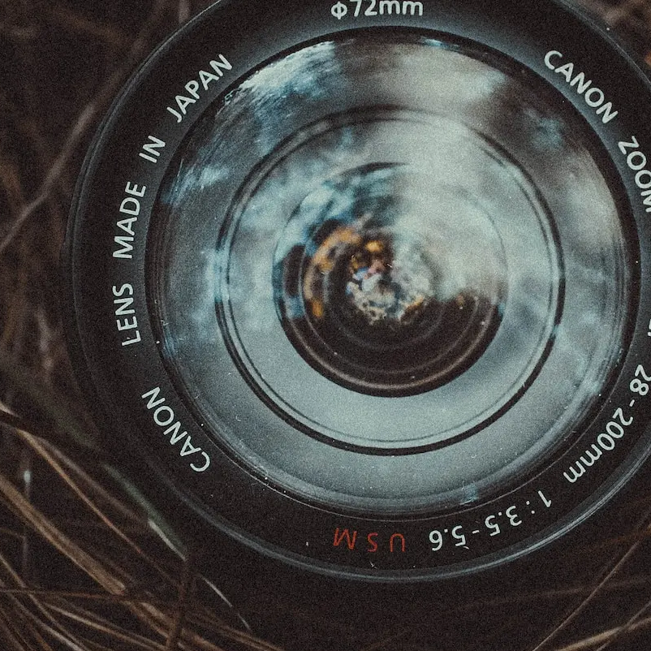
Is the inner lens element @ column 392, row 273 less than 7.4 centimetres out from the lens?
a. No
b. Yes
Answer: a. No
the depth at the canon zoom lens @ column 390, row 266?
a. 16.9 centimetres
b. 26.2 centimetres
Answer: a. 16.9 centimetres
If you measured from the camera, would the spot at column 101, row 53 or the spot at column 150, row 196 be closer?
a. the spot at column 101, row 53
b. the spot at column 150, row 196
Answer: b. the spot at column 150, row 196
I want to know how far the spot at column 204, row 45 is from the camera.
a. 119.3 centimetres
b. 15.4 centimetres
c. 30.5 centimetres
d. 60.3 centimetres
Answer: b. 15.4 centimetres
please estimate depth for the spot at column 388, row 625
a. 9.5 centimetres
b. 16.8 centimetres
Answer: b. 16.8 centimetres
